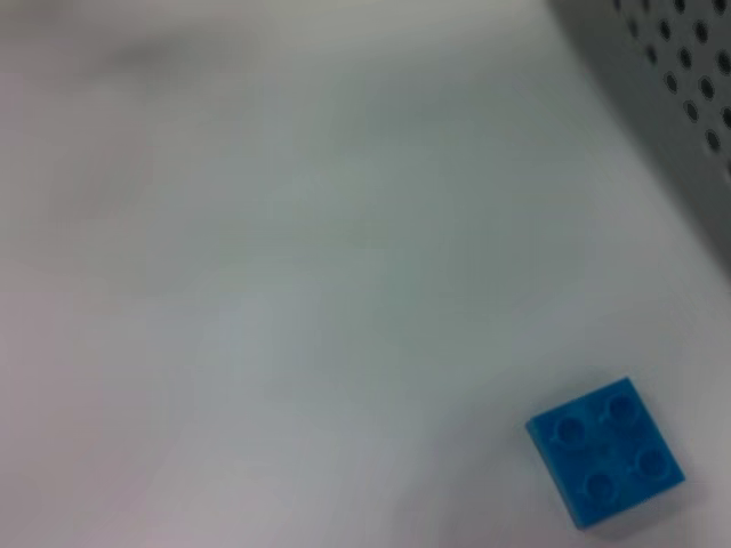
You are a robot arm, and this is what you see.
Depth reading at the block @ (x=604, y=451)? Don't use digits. Eight inches
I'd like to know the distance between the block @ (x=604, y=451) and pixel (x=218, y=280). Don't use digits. Five inches
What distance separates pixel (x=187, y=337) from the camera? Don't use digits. Nine inches
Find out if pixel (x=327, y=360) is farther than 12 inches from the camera No
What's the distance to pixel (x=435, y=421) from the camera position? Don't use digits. Eight inches
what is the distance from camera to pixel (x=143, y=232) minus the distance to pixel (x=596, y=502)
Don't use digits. Two inches
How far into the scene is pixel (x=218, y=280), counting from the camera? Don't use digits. Nine inches
